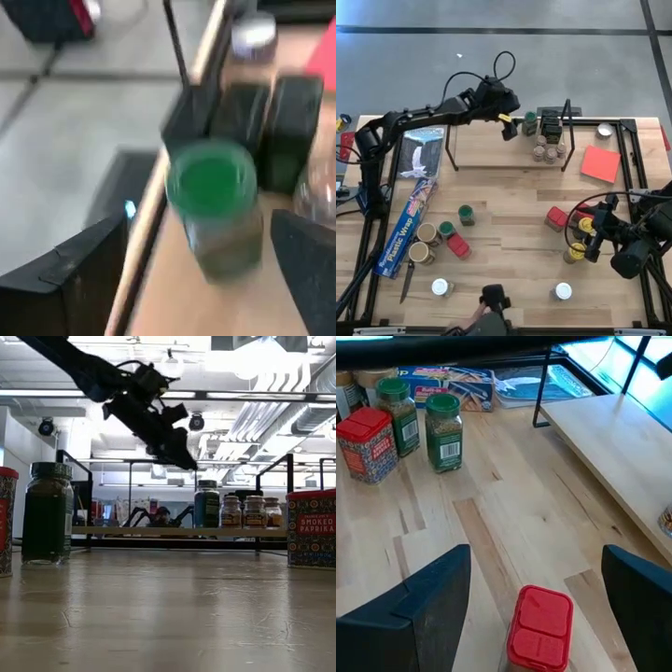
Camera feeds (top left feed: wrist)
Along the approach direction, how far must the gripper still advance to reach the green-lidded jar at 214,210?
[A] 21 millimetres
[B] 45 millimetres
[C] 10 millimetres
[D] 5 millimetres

A

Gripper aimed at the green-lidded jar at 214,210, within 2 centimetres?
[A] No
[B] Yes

B

